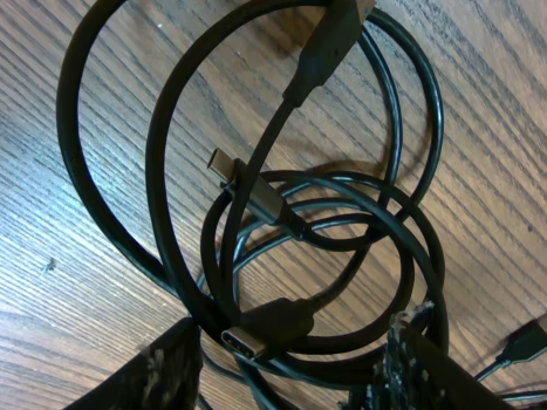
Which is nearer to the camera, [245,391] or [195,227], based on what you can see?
[195,227]

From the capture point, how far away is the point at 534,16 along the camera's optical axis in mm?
141

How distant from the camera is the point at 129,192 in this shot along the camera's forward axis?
0.566 ft

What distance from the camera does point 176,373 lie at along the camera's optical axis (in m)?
0.078

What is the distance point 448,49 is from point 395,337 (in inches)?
4.69

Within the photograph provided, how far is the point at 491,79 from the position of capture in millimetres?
153

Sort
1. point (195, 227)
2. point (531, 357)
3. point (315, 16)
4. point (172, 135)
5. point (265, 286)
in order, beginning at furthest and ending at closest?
point (531, 357) > point (265, 286) > point (195, 227) > point (172, 135) > point (315, 16)

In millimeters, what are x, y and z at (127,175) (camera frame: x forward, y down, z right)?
(168, -13, -63)

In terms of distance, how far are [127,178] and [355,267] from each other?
0.117m

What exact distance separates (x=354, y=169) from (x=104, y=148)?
0.107 metres

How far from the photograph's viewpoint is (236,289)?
0.667ft

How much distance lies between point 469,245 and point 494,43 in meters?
0.103

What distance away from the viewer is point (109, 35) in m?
0.139

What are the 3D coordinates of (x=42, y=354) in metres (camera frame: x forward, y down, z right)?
(0.223, 0.085, -0.130)

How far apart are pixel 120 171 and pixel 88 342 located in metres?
0.113

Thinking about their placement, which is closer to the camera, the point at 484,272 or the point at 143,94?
the point at 143,94

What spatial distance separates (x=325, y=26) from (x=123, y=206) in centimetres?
11.6

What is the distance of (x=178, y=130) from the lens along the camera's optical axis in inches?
6.25

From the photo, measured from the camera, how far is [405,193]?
0.589 feet

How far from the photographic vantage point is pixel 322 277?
204mm

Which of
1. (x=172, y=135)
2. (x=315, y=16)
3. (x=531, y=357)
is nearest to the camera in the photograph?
(x=315, y=16)

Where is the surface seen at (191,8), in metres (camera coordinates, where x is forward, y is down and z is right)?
(0.136, -0.069, -0.029)

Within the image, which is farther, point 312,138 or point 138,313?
point 138,313
